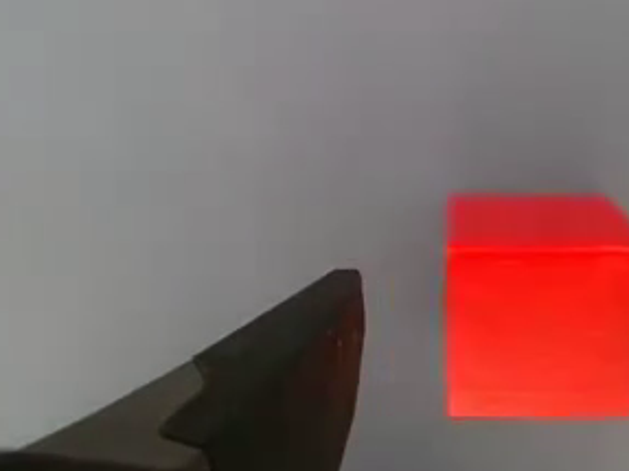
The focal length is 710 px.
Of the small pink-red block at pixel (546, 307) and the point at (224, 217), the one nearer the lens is the small pink-red block at pixel (546, 307).
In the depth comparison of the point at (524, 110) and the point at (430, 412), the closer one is the point at (524, 110).
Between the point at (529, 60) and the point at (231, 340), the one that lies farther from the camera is the point at (529, 60).
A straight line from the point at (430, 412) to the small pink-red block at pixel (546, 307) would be 54 mm long.
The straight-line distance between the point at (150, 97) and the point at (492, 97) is 62 mm.
